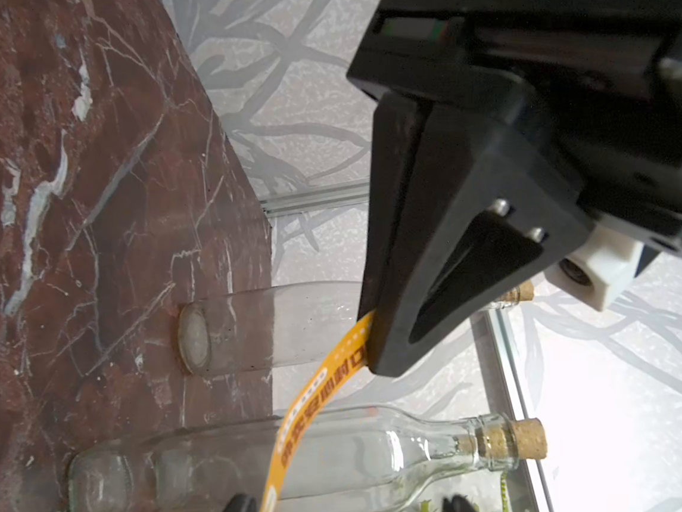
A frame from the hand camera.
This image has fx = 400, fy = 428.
Operator: From the camera's point of view, which is nearer: the strip @ column 314, row 392 or point column 458, row 396? Format: JSON
Robot: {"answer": "strip @ column 314, row 392"}
Operator: Which sits in front relative to the camera, point column 71, row 307 or point column 209, row 182? Format: JSON
Robot: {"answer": "point column 71, row 307"}
Operator: Quick one: depth of point column 46, row 304 in mm? A rough figure will do. Format: JSON
Robot: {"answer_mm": 239}
Operator: Depth of point column 342, row 495 from the viewer in mm? A rough figure will do. Format: JSON
Robot: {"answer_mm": 219}
Operator: how far is it point column 46, row 304 to the strip @ column 314, row 392
Answer in mm. A rough figure will do. Format: JSON
Robot: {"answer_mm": 206}
